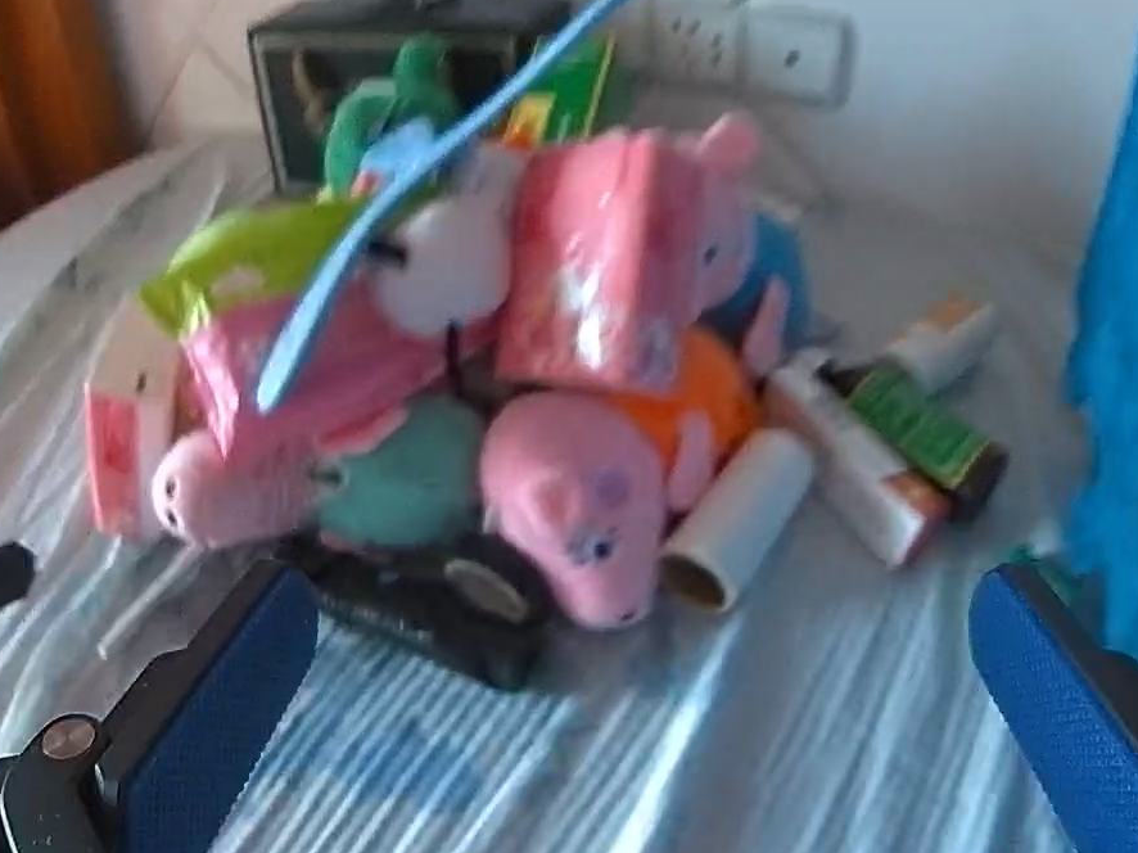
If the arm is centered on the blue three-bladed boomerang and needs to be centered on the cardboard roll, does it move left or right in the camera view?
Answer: right
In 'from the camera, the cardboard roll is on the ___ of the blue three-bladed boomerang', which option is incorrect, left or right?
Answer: left
